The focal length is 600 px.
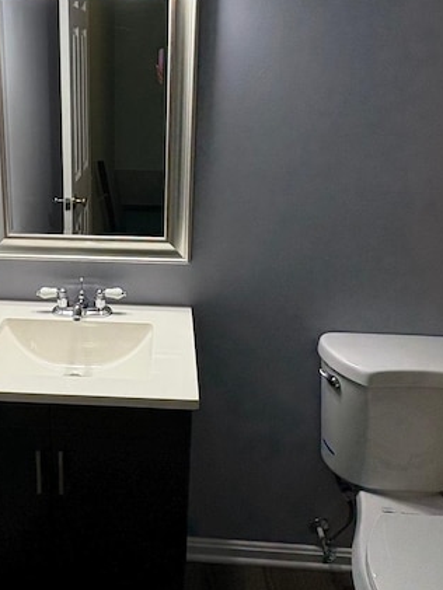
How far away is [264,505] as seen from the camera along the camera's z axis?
1.98m

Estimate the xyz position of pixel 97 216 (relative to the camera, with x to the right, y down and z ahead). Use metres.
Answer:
(-0.35, -0.22, 1.62)

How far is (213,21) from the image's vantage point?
1.44 metres

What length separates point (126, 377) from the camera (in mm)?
1509

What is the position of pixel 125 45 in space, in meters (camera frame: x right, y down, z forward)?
(-0.25, -0.65, 1.46)

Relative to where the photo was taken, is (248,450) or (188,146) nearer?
(188,146)

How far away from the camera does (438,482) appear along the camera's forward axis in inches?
69.2

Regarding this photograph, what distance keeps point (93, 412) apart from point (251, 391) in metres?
0.64

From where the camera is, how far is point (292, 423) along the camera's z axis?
6.16 ft

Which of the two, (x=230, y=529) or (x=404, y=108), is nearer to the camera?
(x=404, y=108)

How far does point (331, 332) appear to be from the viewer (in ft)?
5.78

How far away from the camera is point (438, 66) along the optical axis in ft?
4.97

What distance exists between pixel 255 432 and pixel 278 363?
232 millimetres

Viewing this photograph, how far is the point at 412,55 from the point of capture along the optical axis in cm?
150

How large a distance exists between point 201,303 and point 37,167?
0.60 meters

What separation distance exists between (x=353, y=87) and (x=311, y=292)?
1.84 ft

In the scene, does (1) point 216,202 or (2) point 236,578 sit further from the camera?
(2) point 236,578

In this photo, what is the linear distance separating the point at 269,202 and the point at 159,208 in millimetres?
299

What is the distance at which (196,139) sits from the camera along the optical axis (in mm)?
1554

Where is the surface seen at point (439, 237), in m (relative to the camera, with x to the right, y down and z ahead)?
(0.57, -0.16, 1.68)

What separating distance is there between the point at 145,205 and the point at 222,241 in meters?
0.23
